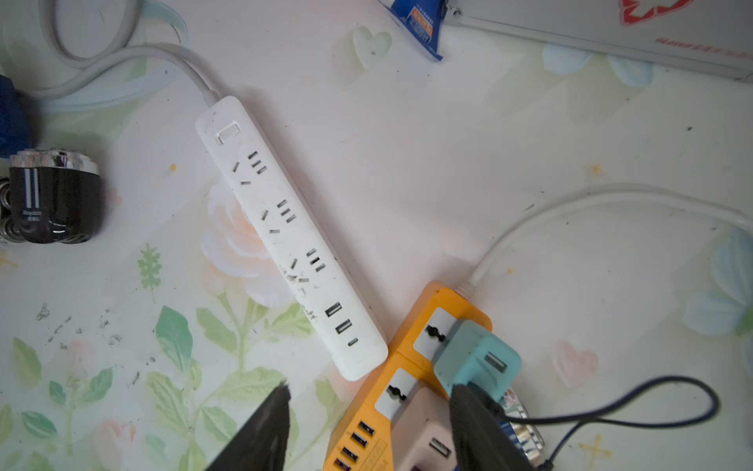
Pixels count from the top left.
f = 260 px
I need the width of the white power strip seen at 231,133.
0.041 metres
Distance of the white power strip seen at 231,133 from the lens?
0.204 metres
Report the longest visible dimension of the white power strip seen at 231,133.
0.225 metres
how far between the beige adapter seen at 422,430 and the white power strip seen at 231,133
0.231 metres
